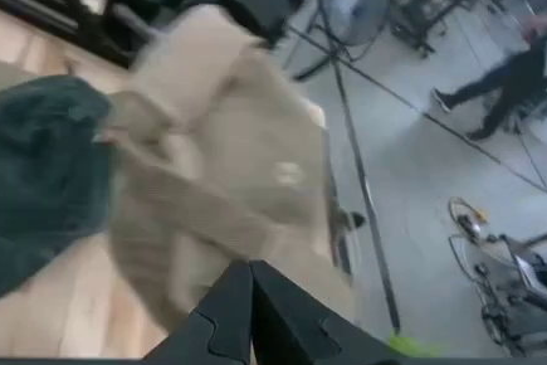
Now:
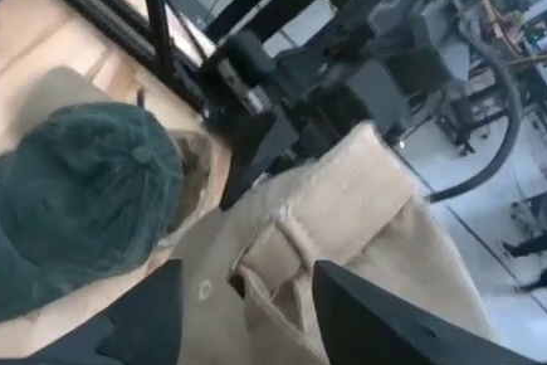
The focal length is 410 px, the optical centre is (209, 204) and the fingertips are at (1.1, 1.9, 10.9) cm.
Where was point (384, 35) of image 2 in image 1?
out of view
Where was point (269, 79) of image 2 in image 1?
[162, 6]
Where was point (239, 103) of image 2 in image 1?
[145, 38]
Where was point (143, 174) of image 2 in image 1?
[81, 131]
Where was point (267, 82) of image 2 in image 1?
[161, 9]
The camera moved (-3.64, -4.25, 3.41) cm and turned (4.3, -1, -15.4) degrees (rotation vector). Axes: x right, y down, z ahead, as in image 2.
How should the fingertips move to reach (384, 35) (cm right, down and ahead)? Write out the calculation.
Same point in image 1: out of view, so can't triangulate
Depth ≈ 30.0 cm
Right of the camera = (x − centre x) × depth ÷ focal length = (384 − 209) × 30.0 ÷ 410 = 12.8 cm
Down from the camera = (y − centre y) × depth ÷ focal length = (35 − 204) × 30.0 ÷ 410 = -12.4 cm
Offset = (right, down, depth) − fingertips = (12.8, -12.4, 30.0) − (1.1, 1.9, 10.9) = (11.7, -14.3, 19.1) cm
Between the fingers? no
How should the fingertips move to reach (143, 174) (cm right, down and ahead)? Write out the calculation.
Same point in image 1: (81, 131)
Lens distortion: small
Without the rotation = (81, 131) rotated by (-4.3, 1, 15.4) degrees = (110, 133)
Shift in y = 133 − 174 = -41 px
Pixels from centre = 133 − 204 = -71 px
Depth = (focal length × move down − pixels from centre × move ahead) ÷ shift = (410 × (-4.25) − (-71) × 3.41) ÷ (-41) = (-1742.5 − (-242.11)) ÷ (-41) = -1500.39 ÷ (-41) = 36.6 cm
Right of the camera = (x − centre x) × depth ÷ focal length = (143 − 209) × 36.6 ÷ 410 = -5.9 cm
Down from the camera = (y − centre y) × depth ÷ focal length = (174 − 204) × 36.6 ÷ 410 = -2.7 cm
Offset = (right, down, depth) − fingertips = (-5.9, -2.7, 36.6) − (1.1, 1.9, 10.9) = (-7.0, -4.6, 25.7) cm
Between the fingers? no
